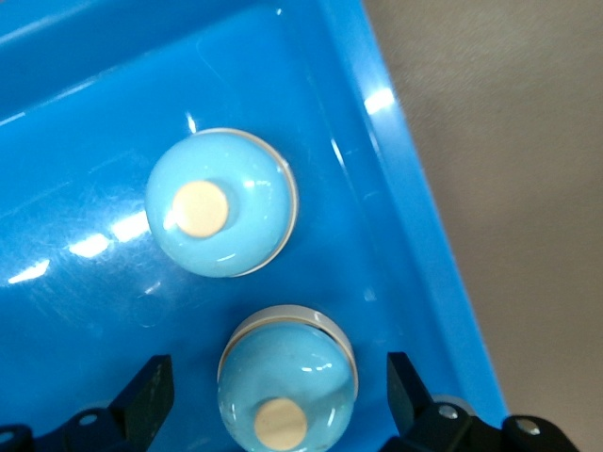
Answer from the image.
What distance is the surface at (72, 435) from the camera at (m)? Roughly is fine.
0.10 m

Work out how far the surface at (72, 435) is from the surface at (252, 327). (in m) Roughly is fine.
0.08 m

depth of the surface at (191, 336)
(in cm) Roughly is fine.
17 cm

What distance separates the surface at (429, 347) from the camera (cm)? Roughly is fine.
15 cm

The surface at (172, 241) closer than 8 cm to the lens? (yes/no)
no

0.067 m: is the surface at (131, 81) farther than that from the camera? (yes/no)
yes

